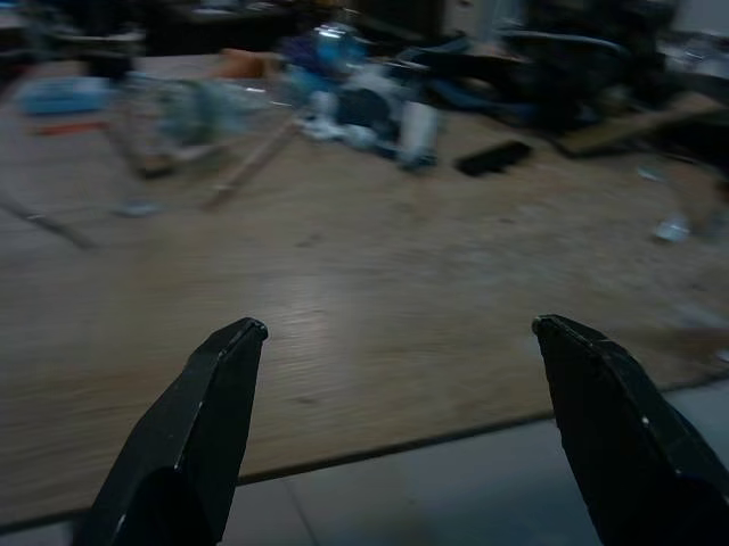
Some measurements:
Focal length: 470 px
Q: What is the depth value of the point at column 682, row 319? Round it.
A: Roughly 0.27 m.
Q: What is the depth value of the point at column 451, row 107? Round it.
A: Roughly 0.55 m.
Q: What is the depth value of the point at column 471, row 89? Round it.
A: Roughly 0.55 m.
